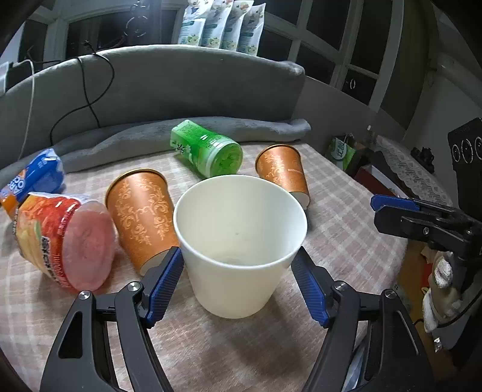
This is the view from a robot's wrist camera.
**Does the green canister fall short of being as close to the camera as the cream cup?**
Yes.

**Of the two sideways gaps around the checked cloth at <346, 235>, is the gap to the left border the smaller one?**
No.

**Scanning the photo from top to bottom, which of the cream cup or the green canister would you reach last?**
The cream cup.

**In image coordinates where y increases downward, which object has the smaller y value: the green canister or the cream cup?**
The green canister.

